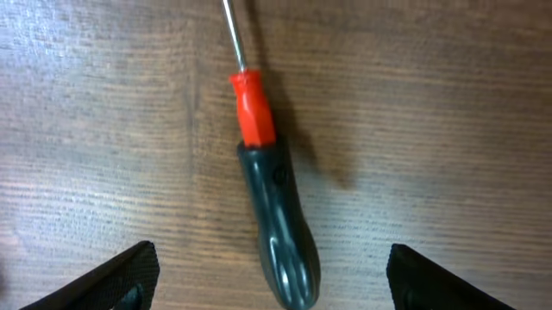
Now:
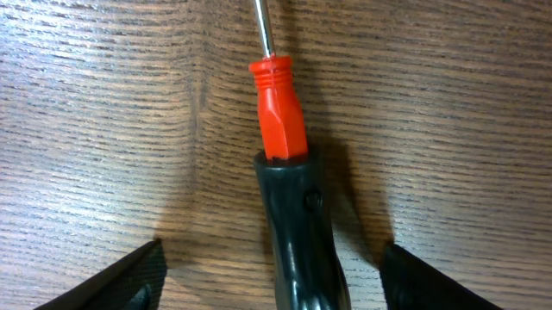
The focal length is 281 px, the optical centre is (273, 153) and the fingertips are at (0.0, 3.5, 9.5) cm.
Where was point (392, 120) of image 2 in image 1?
[342, 114]
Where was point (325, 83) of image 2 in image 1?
[289, 88]
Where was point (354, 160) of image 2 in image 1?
[316, 146]
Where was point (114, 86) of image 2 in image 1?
[128, 95]
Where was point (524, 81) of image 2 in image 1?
[441, 81]
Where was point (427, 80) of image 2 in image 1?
[367, 83]
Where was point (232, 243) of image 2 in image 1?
[224, 216]
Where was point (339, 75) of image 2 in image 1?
[299, 81]
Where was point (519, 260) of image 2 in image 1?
[455, 222]
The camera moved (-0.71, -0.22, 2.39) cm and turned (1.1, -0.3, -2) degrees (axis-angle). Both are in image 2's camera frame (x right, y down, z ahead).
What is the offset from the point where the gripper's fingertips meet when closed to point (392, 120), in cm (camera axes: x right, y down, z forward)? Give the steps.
In image 1: (342, 114)
Lens distortion: small
Corrected for the turn = (342, 114) rotated by (-1.1, 0.3, 2) degrees = (345, 122)
Disparity in x = 345 - 392 = -47 px
Pixels from centre = 345 - 273 = 72 px
Depth = (focal length × move right - pixels from centre × move ahead) / disparity = (281 × (-0.71) - 72 × 2.39) / (-47) = (-199.51 - 172.08) / (-47) = -371.59 / (-47) = 7.9 cm
Right of the camera = (x - centre x) × depth / focal length = (392 - 273) × 7.9 / 281 = 3.3 cm
Down from the camera = (y - centre y) × depth / focal length = (120 - 153) × 7.9 / 281 = -0.9 cm
Offset = (right, down, depth) - fingertips = (3.3, -0.9, 7.9) - (0.0, 3.5, 9.5) = (3.3, -4.4, -1.6) cm
Between the fingers? no
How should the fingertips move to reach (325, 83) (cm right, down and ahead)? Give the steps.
In image 1: (289, 88)
Lens distortion: small
Corrected for the turn = (289, 88) rotated by (-1.1, 0.3, 2) degrees = (293, 94)
Disparity in x = 293 - 325 = -32 px
Pixels from centre = 293 - 273 = 20 px
Depth = (focal length × move right - pixels from centre × move ahead) / disparity = (281 × (-0.71) - 20 × 2.39) / (-32) = (-199.51 - 47.8) / (-32) = -247.31 / (-32) = 7.7 cm
Right of the camera = (x - centre x) × depth / focal length = (325 - 273) × 7.7 / 281 = 1.4 cm
Down from the camera = (y - centre y) × depth / focal length = (83 - 153) × 7.7 / 281 = -1.9 cm
Offset = (right, down, depth) - fingertips = (1.4, -1.9, 7.7) - (0.0, 3.5, 9.5) = (1.4, -5.4, -1.8) cm
Between the fingers? no
